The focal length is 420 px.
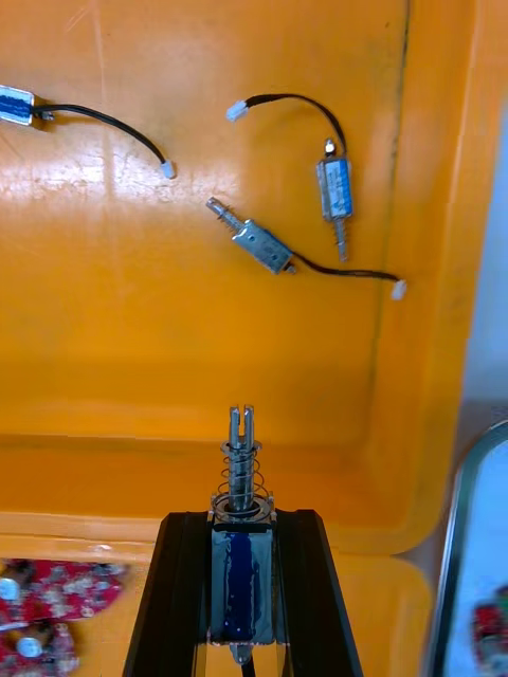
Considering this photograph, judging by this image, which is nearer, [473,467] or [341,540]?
[341,540]

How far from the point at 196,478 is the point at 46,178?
0.620 ft

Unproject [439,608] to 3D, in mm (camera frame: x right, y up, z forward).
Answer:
(139, -199, 291)

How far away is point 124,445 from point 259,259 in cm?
14.9

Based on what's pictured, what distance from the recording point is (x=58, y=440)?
0.891 feet

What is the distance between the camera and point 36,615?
0.311 meters

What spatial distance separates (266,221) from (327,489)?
0.151 metres

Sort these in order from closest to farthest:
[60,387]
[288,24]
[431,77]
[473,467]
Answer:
[431,77], [288,24], [473,467], [60,387]

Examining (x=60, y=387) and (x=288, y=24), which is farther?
(x=60, y=387)

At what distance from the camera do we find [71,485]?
233mm

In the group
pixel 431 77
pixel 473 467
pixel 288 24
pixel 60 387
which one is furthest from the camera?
pixel 60 387

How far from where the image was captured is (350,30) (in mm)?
202

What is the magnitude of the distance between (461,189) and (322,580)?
14.7cm

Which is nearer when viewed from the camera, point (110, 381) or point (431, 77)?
point (431, 77)

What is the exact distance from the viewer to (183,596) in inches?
3.02

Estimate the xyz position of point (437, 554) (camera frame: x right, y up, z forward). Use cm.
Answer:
(13.2, -15.4, 28.0)

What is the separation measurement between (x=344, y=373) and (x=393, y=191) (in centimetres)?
10.6

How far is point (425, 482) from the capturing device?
0.192 meters

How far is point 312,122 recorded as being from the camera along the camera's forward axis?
0.700ft

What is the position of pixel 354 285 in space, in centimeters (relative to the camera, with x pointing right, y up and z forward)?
(6.2, 2.4, 23.5)

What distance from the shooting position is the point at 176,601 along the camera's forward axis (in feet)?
0.248

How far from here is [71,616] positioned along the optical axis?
294 mm

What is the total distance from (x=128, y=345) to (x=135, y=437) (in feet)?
0.206
